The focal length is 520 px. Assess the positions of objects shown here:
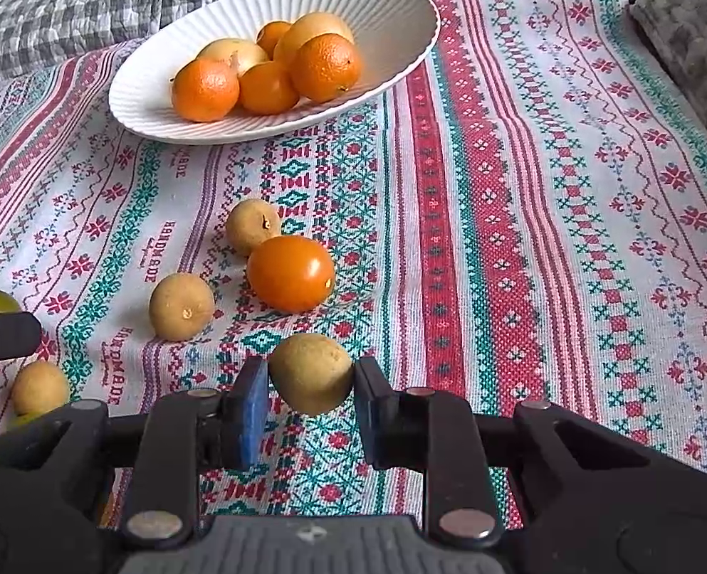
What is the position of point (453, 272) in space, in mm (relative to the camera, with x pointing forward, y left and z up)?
(214, -41, 5)

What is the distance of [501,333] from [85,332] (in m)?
0.177

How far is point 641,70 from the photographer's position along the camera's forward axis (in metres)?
0.279

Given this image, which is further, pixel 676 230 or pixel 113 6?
pixel 113 6

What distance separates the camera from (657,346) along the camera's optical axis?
0.174m

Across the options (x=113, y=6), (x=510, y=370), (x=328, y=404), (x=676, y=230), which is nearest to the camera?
(x=328, y=404)

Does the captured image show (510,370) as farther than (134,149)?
No

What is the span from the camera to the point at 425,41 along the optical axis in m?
0.265

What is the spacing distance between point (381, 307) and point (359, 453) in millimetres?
57

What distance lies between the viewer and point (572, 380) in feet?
0.576

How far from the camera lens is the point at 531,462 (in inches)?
3.16

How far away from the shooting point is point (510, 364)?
184 mm

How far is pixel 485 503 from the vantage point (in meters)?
0.064

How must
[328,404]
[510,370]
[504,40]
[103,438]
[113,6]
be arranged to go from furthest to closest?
[113,6], [504,40], [510,370], [328,404], [103,438]

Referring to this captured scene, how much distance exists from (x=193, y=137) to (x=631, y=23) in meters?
0.306

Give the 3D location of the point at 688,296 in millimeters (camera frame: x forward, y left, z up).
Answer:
(178, -132, -6)

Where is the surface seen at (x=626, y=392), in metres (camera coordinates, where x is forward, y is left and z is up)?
(0.169, -0.097, -0.039)

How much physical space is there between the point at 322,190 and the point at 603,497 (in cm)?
21.5

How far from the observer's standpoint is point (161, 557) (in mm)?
51

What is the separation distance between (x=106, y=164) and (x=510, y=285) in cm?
25.6

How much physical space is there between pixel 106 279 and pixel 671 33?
1.243ft

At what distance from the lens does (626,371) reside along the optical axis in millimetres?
173

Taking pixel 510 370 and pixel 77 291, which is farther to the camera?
pixel 77 291
